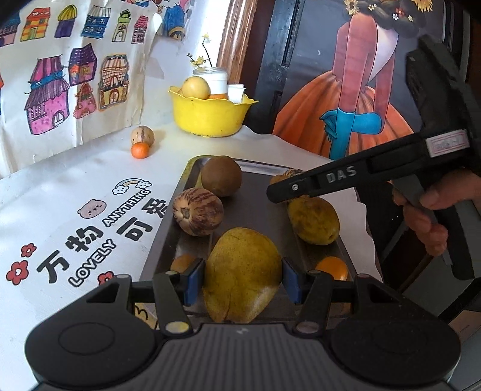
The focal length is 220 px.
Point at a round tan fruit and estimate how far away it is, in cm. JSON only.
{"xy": [314, 220], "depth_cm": 23.0}
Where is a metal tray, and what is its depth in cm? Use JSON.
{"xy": [249, 208], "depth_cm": 29.9}
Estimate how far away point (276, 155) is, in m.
0.50
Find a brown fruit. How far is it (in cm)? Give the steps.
Location: (197, 209)
Endpoints: (180, 194), (215, 228)
Size in pixels = sqrt((215 - 180)^2 + (228 - 194)^2) = 49 px
Physical size ≈ 5.0 cm
Distance = focal length * physical size / size in pixels = 220 * 5.0 / 49 = 22.4 cm
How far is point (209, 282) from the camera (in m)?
0.13
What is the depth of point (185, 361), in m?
0.04
